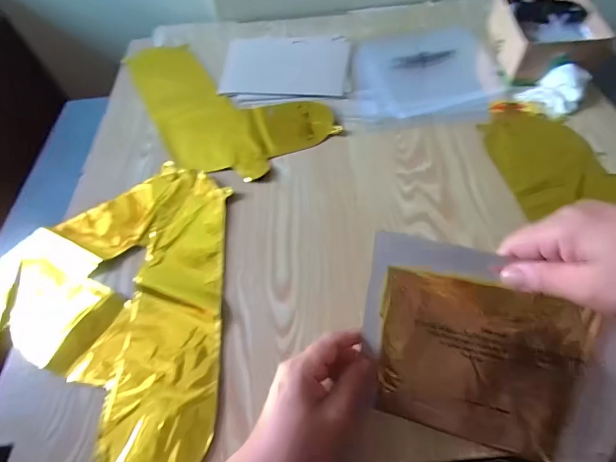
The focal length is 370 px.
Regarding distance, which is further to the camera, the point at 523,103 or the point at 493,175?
the point at 523,103

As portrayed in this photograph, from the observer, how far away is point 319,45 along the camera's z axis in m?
0.695

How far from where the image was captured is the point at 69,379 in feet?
1.267

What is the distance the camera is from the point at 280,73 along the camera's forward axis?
0.662 m

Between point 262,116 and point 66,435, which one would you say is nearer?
point 66,435

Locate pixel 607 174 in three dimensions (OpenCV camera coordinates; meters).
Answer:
(0.387, -0.074, 0.465)

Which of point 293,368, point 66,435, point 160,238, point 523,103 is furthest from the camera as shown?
point 523,103

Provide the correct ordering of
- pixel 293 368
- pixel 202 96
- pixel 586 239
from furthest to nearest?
pixel 202 96
pixel 293 368
pixel 586 239

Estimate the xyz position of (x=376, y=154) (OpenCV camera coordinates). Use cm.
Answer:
(9.9, -11.0, 52.8)

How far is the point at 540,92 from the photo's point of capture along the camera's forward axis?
56.2cm

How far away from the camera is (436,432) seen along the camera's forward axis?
12.67 inches

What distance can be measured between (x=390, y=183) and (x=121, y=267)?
1.187ft

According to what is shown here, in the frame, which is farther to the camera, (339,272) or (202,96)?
(202,96)

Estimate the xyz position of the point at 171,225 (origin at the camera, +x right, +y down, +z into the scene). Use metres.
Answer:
(-0.180, -0.008, 0.494)

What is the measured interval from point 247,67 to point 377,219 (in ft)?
1.303

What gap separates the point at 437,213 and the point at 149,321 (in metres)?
0.364

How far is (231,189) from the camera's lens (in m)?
0.515

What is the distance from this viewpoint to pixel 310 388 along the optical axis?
279 mm

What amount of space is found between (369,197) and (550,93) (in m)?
0.336

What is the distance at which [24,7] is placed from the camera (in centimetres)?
93.7

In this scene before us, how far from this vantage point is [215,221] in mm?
491

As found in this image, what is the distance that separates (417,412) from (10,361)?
1.372 feet

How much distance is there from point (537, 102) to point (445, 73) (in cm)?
15.6
